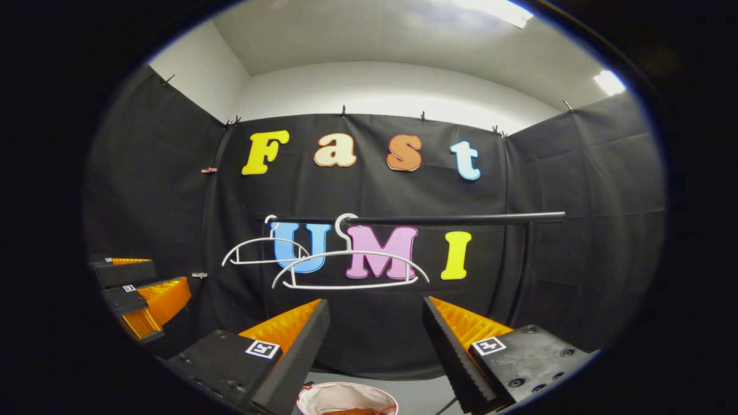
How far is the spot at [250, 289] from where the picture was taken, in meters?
Around 0.887 m.
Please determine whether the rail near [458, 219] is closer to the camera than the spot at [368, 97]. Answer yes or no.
Yes.
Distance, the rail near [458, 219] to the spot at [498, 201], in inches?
Around 39.4 in.
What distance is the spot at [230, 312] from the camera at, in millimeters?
Around 804 mm.
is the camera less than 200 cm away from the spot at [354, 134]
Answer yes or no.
Yes.
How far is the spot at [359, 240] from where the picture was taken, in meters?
Around 0.930 m.
